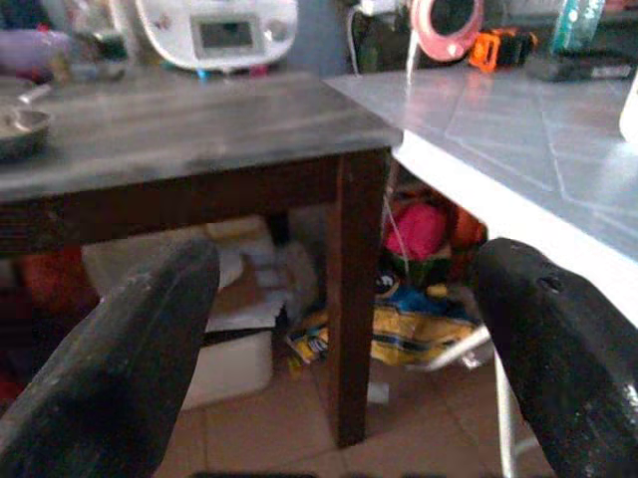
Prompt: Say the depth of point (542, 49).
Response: The range from the camera to point (542, 49) is 82.4 cm.

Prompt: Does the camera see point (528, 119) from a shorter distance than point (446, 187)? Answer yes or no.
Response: No

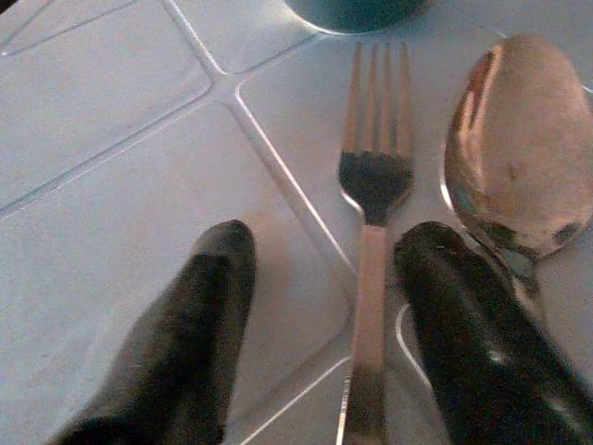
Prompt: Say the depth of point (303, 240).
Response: The range from the camera to point (303, 240) is 10.5 cm.

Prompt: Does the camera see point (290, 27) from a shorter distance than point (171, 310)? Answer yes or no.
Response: No

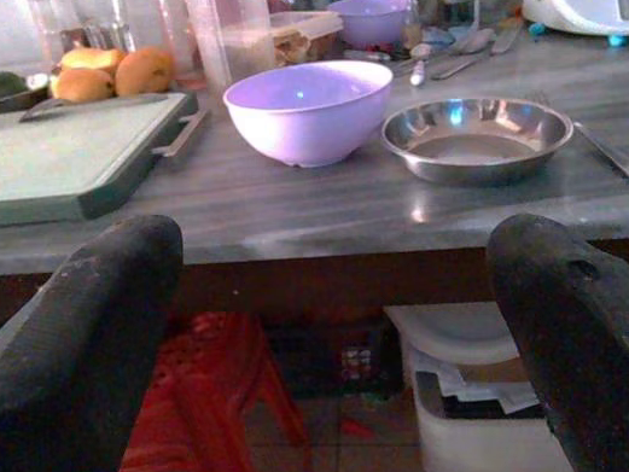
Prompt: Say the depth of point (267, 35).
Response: The range from the camera to point (267, 35) is 55.3 cm.

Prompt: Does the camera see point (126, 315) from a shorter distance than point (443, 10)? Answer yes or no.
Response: Yes

